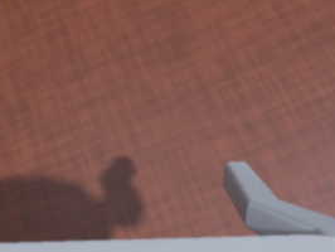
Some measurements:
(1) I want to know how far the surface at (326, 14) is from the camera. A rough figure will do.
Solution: The depth is 23 centimeters.
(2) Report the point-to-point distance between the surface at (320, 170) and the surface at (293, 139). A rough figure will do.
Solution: I get 2 centimeters.
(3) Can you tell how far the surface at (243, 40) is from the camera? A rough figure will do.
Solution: Depth: 23 centimeters.
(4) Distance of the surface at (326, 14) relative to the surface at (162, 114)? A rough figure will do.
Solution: It comes to 11 centimeters.
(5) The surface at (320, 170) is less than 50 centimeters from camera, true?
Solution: Yes
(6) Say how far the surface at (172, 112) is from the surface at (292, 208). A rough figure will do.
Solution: They're about 12 centimeters apart.
